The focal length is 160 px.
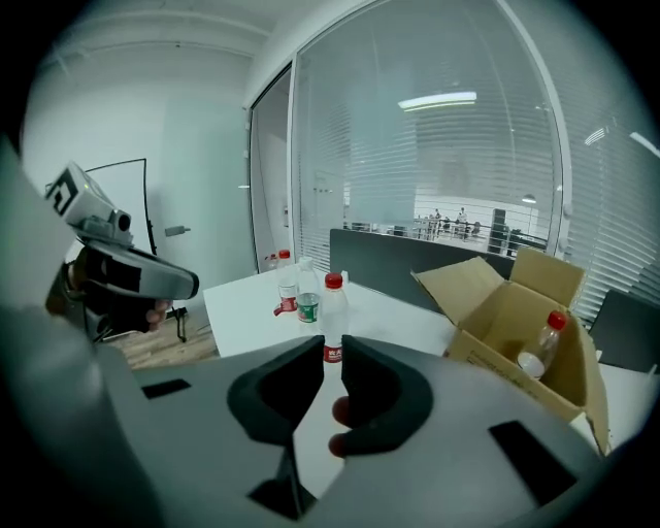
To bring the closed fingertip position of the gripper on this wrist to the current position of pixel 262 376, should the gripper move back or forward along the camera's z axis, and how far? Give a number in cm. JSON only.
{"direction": "back", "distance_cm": 5.8}

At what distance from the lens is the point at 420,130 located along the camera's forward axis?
0.42m

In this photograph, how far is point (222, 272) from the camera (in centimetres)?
145.7

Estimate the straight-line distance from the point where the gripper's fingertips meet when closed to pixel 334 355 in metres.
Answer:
0.23

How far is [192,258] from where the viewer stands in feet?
3.91

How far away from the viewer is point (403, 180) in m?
0.53

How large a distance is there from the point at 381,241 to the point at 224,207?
1.59m

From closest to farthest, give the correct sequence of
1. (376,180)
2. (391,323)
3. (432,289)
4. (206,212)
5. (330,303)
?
1. (432,289)
2. (330,303)
3. (391,323)
4. (376,180)
5. (206,212)

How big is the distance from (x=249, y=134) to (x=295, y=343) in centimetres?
213.3

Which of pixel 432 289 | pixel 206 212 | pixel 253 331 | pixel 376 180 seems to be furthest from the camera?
pixel 206 212

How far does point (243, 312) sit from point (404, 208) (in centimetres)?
71.6

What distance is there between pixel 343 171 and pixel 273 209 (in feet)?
5.28

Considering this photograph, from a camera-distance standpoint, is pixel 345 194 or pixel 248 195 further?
pixel 248 195

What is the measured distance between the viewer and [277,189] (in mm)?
2022

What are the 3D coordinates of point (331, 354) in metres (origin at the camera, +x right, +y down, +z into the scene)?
(-0.001, 0.196, 0.286)

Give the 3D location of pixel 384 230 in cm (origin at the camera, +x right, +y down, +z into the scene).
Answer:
(22.5, -11.9, 64.4)

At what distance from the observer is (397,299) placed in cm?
58.3

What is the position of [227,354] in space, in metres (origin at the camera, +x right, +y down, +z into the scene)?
(-0.274, 0.252, 0.323)

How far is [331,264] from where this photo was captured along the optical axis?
793mm

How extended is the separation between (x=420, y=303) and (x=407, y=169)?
0.51 metres

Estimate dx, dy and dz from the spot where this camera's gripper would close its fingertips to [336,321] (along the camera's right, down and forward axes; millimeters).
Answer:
(16, 62, 163)

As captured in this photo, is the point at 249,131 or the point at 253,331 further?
the point at 249,131

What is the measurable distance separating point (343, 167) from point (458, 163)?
494mm

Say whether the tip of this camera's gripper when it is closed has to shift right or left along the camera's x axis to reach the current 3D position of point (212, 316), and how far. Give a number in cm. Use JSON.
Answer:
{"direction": "left", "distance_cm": 41.8}

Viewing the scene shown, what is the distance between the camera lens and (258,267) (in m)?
1.79

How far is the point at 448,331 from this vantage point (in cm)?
39.4

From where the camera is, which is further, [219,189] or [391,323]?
[219,189]
